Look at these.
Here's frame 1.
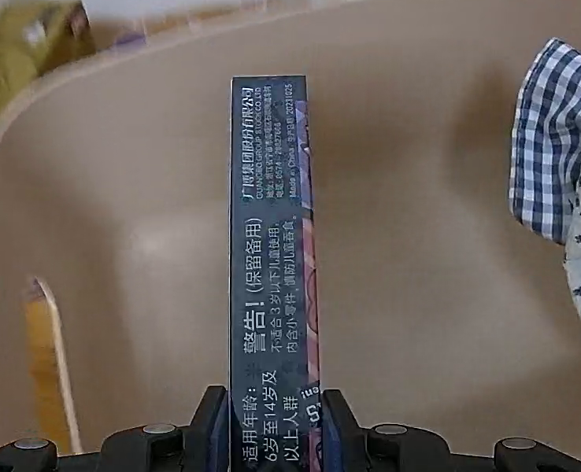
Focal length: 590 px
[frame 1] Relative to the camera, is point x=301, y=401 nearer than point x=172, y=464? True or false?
False

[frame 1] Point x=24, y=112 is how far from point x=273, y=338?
Approx. 148 millimetres

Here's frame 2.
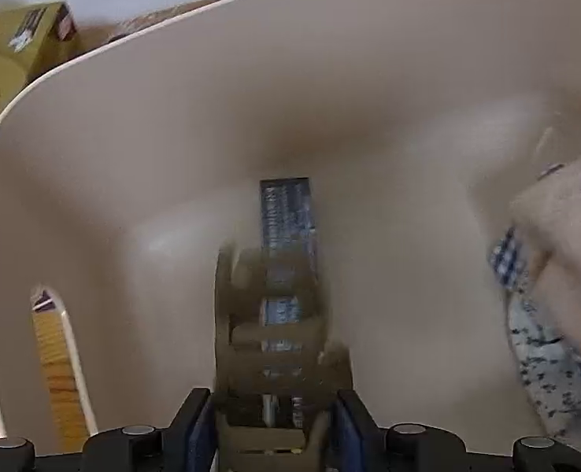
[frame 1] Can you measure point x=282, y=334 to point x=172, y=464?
Approx. 40 millimetres

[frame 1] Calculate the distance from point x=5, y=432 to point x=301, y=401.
Approx. 115 millimetres

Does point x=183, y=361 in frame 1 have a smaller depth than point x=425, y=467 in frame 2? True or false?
False

